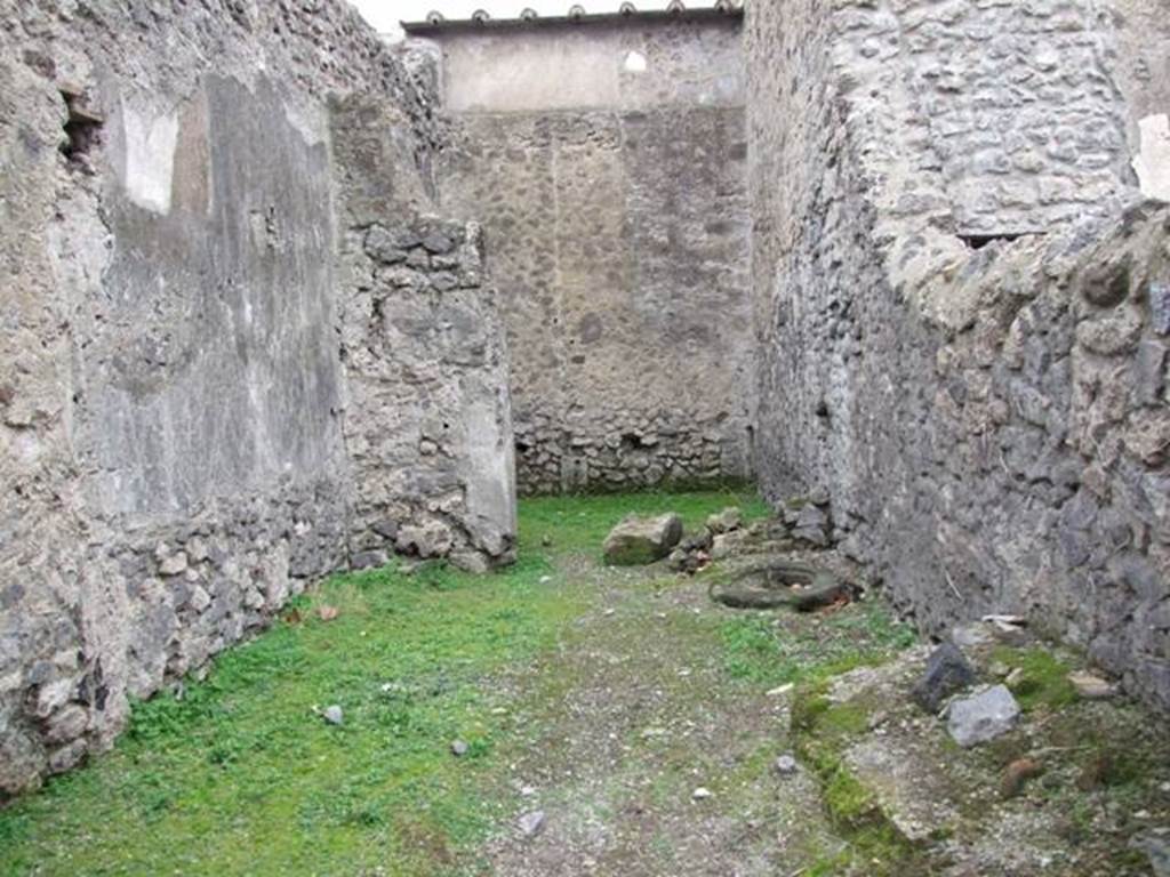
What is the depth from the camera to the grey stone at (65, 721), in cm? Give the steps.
Edges: (46, 739), (87, 711)
Actual span across the view ≈ 16.8 cm
Span in the image = √((87 − 46)² + (739 − 711)²) = 50 px
Focal length ≈ 1070 px
Depth = focal length × actual span ÷ span in the image = 1070 × 16.8 ÷ 50 = 359.5 cm
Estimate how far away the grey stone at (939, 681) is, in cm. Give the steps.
Edges: (913, 698), (966, 654)
Actual span across the view ≈ 19.3 cm
Span in the image = √((966 − 913)² + (698 − 654)²) = 69 px
Depth = focal length × actual span ÷ span in the image = 1070 × 19.3 ÷ 69 = 299.3 cm
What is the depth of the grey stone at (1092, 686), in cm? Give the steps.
Edges: (1068, 678), (1117, 690)
Actual span across the view ≈ 12.9 cm
Span in the image = √((1117 − 1068)² + (690 − 678)²) = 50 px
Depth = focal length × actual span ÷ span in the image = 1070 × 12.9 ÷ 50 = 276.1 cm
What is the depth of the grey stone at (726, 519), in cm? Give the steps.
Edges: (705, 526), (742, 514)
Actual span across the view ≈ 27.5 cm
Span in the image = √((742 − 705)² + (526 − 514)²) = 39 px
Depth = focal length × actual span ÷ span in the image = 1070 × 27.5 ÷ 39 = 754.5 cm
